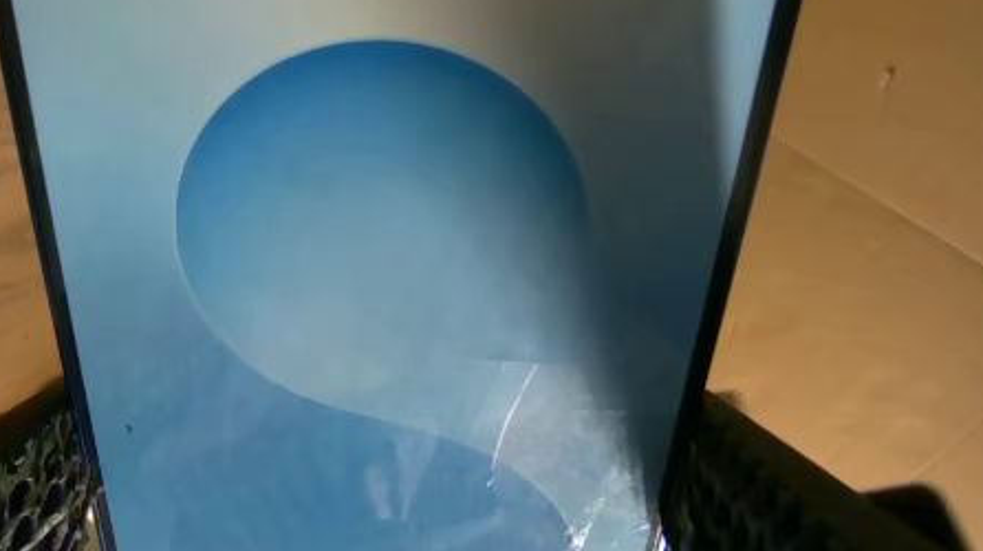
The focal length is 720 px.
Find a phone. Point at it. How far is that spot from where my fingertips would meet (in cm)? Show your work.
Where the fingertips would meet: pixel (380, 426), depth: about 9.5 cm
Phone: pixel (393, 3), depth: about 7.0 cm
Forward = object depth - fingertip depth = 7.0 - 9.5 = -2.5 cm
Right of the fingertips: about 0.2 cm
Down from the fingertips: about -5.0 cm
Total distance = sqrt(forward^2 + right^2 + down^2) = sqrt((-2.5)^2 + 0.2^2 + (-5.0)^2) = 5.6 cm
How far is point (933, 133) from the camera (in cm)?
72.4
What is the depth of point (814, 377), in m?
0.816
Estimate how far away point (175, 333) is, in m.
0.085
